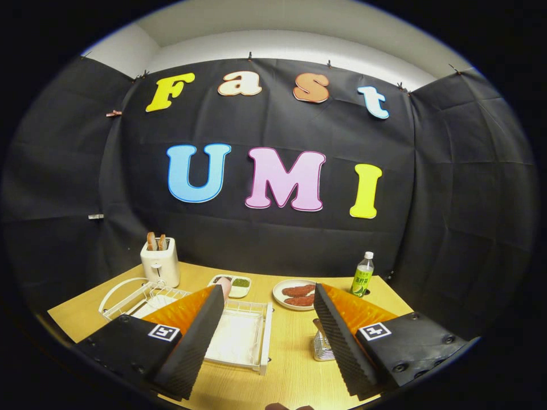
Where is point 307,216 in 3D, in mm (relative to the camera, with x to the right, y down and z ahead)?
(152, 59, 828)

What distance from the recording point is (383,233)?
33.74 inches

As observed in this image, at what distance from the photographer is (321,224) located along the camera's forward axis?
0.83 m

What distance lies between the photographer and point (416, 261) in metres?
0.75

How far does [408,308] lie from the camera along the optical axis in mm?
426

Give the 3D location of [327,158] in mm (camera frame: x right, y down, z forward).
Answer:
(250, -250, 811)

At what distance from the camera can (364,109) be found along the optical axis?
79.4 cm

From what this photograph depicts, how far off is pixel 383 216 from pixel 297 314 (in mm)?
698

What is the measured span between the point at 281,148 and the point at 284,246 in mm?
505

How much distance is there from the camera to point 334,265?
84.8 cm

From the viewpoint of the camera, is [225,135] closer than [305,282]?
No

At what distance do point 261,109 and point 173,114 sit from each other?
0.46 meters

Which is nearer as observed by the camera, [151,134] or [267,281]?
[267,281]

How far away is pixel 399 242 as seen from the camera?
868 mm

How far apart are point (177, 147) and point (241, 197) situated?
42.9 centimetres

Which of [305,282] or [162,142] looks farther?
[162,142]

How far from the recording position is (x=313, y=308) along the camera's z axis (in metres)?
0.49
